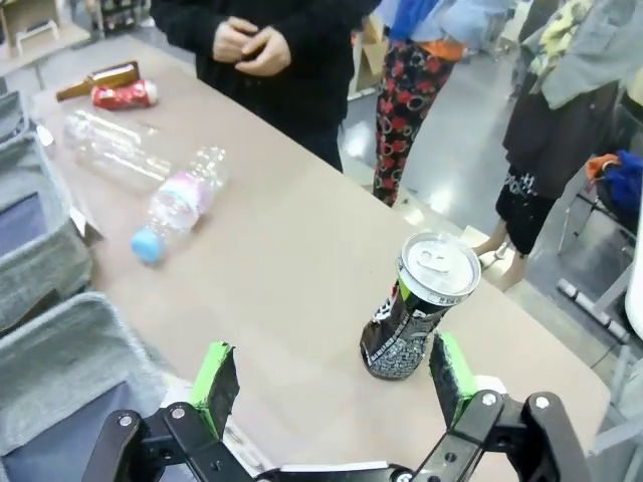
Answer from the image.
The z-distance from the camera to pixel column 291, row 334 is 32.6 cm.
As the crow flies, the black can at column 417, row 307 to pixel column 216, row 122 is 48.0 cm.
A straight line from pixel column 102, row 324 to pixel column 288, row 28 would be 52.1 cm long.
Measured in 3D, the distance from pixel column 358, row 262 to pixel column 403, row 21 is 101.8 cm.
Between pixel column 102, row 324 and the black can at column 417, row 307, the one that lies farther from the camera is pixel column 102, row 324.
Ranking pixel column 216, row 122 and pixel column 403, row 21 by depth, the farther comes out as pixel column 403, row 21.
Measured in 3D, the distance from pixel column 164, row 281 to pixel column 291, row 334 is 14.4 cm.
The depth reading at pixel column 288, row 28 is 52.8 cm.
